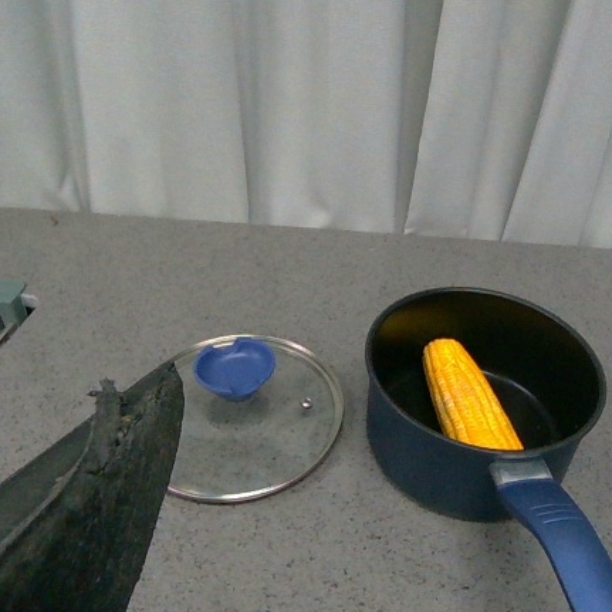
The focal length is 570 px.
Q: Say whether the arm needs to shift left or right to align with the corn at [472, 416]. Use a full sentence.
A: Relative to my fingers, the corn at [472, 416] is on my right.
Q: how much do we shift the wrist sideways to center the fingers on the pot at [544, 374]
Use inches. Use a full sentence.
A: The lateral move that lines the hand up with the pot at [544, 374] is 5.4 in to the right.
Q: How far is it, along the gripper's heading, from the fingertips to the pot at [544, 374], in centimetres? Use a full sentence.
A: The gripper's remaining advance to be level with the pot at [544, 374] is 28.3 cm.
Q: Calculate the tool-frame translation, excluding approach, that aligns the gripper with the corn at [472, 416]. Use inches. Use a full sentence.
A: The in-plane displacement from the gripper axis to the corn at [472, 416] amounts to 2.6 in to the right and 8.2 in down.
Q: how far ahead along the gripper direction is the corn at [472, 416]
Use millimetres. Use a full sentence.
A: Along the gripper's pointing direction, the corn at [472, 416] lies ahead of the fingertips by 211 mm.
